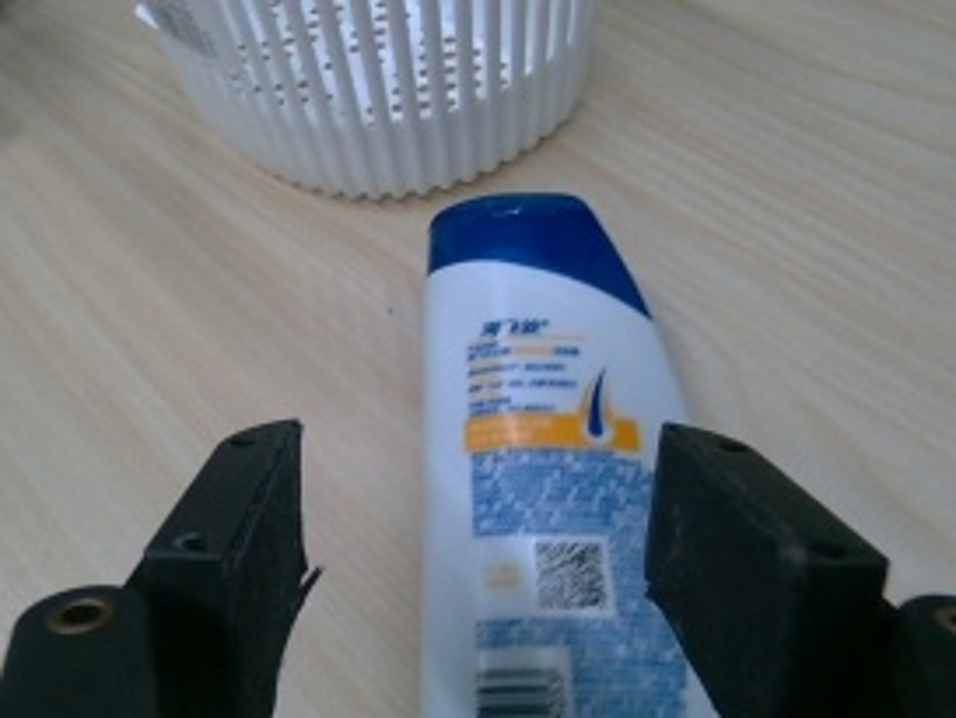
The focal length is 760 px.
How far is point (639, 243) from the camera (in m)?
0.217
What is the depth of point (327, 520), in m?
0.188
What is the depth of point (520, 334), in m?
0.162
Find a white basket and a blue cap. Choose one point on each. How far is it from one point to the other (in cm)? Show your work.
White basket: at (379, 96), depth ≈ 19.8 cm
Blue cap: at (530, 229), depth ≈ 17.9 cm
Offset across the image ≈ 5.4 cm
Depth offset = 19.8 − 17.9 = 1.9 cm
Straight-line distance = √(offset across the image² + depth offset²) = √(5.4² + 1.9²) = 5.7 cm
